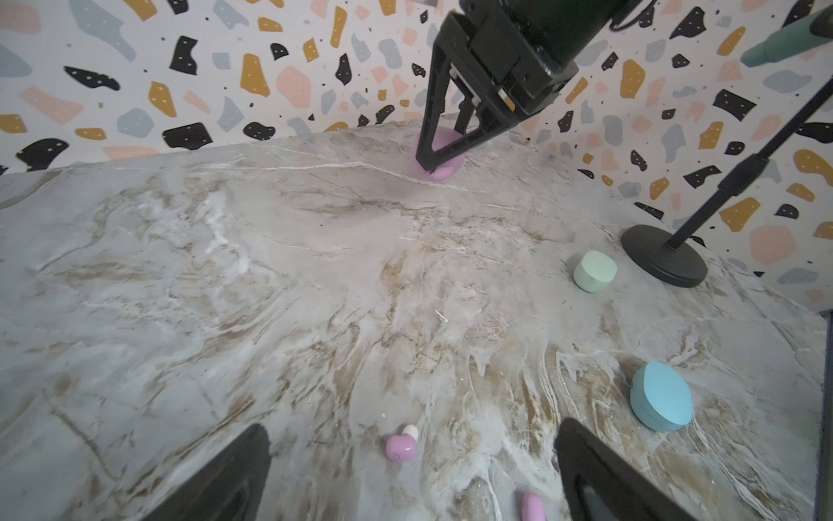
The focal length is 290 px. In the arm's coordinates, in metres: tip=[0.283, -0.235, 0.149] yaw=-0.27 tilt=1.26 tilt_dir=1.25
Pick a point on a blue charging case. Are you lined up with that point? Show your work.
Blue charging case: at (660, 393)
Where the gripper would land if it went straight down: (374, 519)
Error right in the picture ≈ 0.248 m
Error up in the picture ≈ 0.082 m
Picture right, in the arm's axes = (cos(yaw), sin(yaw)) = (cos(-0.27), sin(-0.27)) = (0.964, -0.267)
Picture up, in the arm's axes = (-sin(yaw), cos(yaw)) = (0.267, 0.964)
Move = error right × picture right + error up × picture up = 0.248 × (0.964, -0.267) + 0.082 × (0.267, 0.964) = (0.261, 0.013) m
Target = tip + move = (0.283, -0.235) + (0.261, 0.013) = (0.544, -0.222) m
Distance to move = √(0.261² + 0.013²) = 0.261 m
Lined up (within 0.02 m)? 0.261 ≥ 0.02, so no
